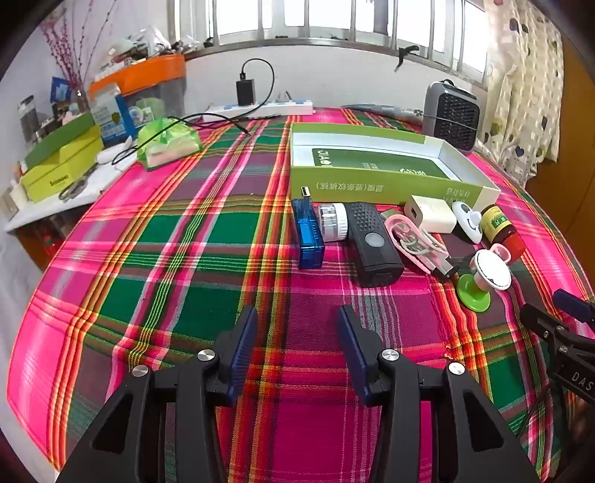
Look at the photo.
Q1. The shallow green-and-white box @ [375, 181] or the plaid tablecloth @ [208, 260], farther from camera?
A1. The shallow green-and-white box sits farther back.

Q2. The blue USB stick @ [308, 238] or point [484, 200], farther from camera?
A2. Point [484, 200] sits farther back.

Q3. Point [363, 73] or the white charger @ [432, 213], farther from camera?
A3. Point [363, 73] sits farther back.

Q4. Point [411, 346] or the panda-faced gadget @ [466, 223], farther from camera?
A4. The panda-faced gadget @ [466, 223] sits farther back.

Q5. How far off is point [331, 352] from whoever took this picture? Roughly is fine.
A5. 11 centimetres.

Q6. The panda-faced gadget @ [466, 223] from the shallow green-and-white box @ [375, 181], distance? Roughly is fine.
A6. approx 9 centimetres

